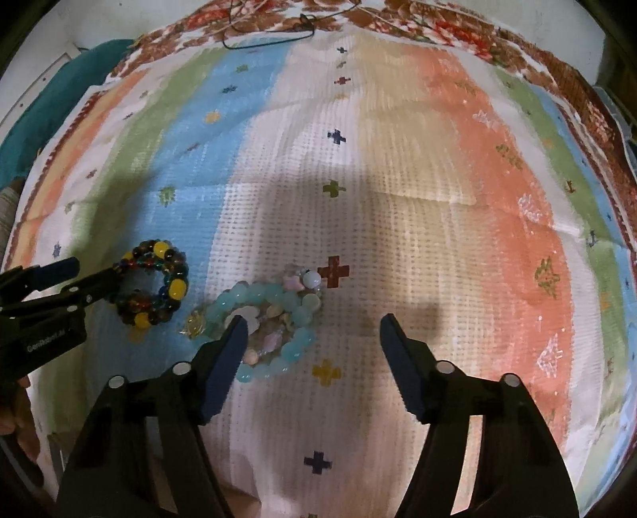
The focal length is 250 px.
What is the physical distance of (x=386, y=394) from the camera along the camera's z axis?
120 millimetres

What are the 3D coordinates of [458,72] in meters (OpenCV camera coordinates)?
(0.230, -0.306, 0.260)

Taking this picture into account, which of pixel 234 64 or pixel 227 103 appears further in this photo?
pixel 234 64

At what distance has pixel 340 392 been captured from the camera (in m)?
0.122

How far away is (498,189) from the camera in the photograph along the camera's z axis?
0.170 m

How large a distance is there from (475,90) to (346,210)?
31.9 cm

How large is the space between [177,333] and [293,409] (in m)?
0.089

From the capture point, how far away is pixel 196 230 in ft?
0.538

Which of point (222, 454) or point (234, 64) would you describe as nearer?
point (222, 454)

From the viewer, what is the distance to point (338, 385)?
0.405ft

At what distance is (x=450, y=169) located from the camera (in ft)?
0.576

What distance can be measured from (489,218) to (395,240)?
0.089 metres

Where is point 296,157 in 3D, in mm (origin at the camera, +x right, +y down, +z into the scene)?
(-16, -80, 180)

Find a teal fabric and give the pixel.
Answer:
(52,103)

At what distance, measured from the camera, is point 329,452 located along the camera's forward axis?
0.108 metres

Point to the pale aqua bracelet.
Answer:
(270, 322)

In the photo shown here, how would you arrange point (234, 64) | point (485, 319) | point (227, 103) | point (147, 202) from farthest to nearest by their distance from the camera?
1. point (234, 64)
2. point (227, 103)
3. point (147, 202)
4. point (485, 319)

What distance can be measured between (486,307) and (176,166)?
0.918 ft

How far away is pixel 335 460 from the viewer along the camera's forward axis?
0.346 ft

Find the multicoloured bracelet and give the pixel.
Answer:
(153, 283)
